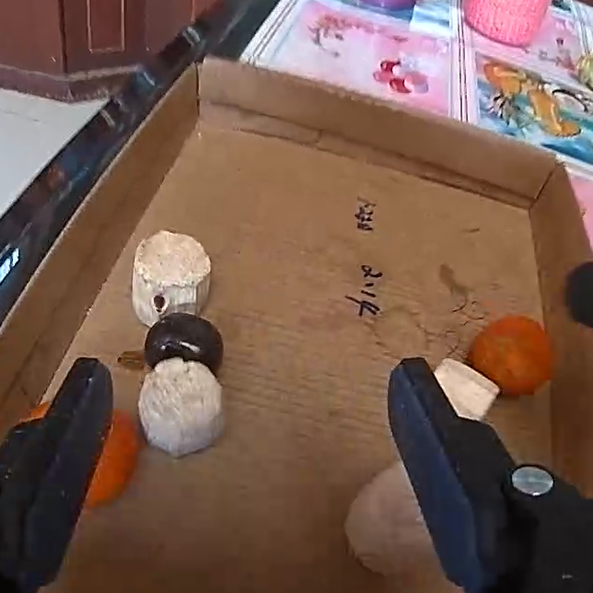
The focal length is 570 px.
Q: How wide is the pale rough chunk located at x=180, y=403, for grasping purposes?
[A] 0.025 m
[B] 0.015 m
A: [A] 0.025 m
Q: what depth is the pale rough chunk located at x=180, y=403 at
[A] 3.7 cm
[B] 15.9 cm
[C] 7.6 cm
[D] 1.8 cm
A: [B] 15.9 cm
